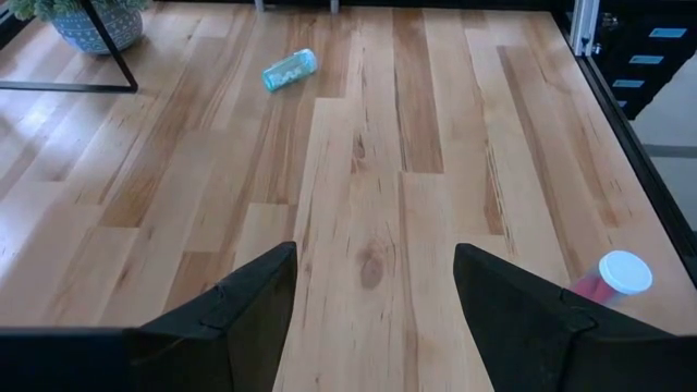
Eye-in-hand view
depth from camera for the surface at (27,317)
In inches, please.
10.1 in
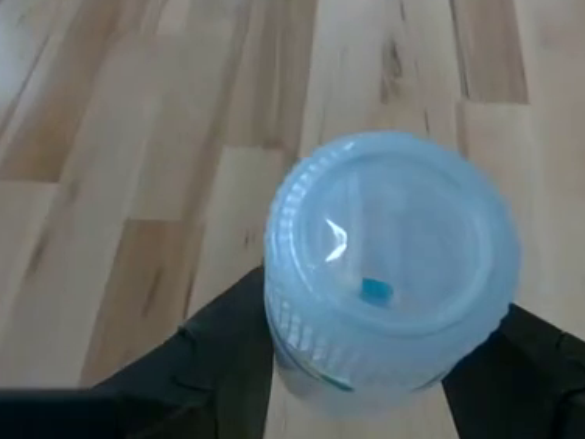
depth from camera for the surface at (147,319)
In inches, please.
9.7 in
